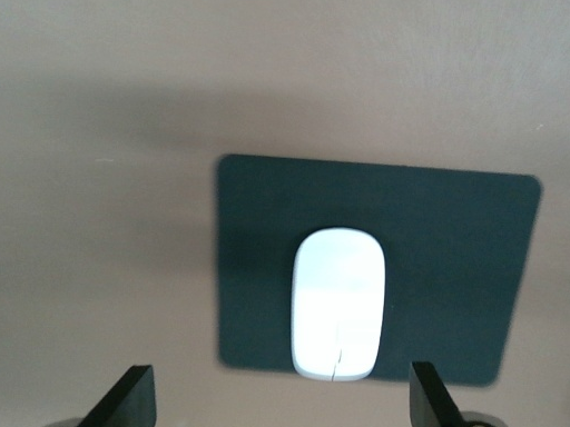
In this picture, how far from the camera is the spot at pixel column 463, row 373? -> Around 31.0 cm.
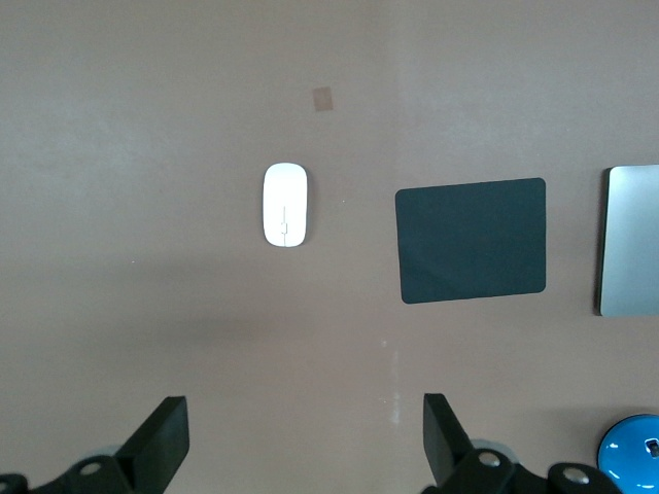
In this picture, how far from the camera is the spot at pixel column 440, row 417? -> Around 12.8 cm.
